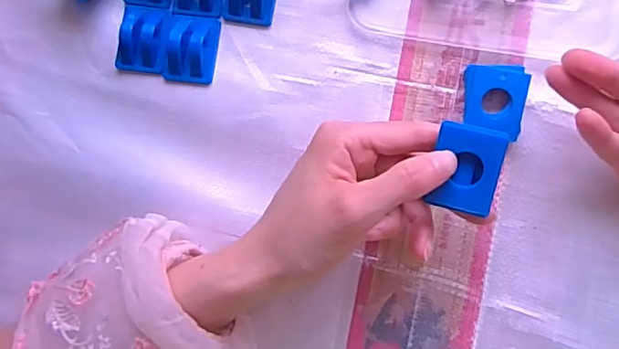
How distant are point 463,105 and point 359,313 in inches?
5.68

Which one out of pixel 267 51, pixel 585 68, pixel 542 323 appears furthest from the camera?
pixel 267 51

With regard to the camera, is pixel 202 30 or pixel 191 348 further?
pixel 202 30

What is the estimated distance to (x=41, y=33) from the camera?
0.386m

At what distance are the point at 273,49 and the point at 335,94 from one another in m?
0.052

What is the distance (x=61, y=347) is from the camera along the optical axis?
0.949ft

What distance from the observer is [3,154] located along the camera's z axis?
0.378 meters

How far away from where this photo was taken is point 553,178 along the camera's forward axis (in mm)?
326

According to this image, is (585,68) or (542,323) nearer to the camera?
(585,68)

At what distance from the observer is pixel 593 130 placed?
0.280 m

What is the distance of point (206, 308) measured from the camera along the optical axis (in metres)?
0.296

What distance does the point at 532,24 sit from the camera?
331 millimetres

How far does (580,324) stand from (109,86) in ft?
1.104

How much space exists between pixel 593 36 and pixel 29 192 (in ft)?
1.238

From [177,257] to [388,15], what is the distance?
198 millimetres

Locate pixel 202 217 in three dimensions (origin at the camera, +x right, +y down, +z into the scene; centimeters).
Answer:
(-7.0, 2.8, 35.7)

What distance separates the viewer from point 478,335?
326 mm

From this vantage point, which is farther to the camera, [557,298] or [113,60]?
[113,60]

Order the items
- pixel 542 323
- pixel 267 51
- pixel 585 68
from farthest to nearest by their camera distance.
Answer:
pixel 267 51
pixel 542 323
pixel 585 68

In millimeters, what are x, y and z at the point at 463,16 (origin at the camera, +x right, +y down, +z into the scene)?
(96, -98, 337)

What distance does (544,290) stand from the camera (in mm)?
324

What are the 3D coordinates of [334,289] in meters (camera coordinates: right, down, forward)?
(0.016, 0.072, 0.343)

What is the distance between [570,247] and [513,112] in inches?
3.41
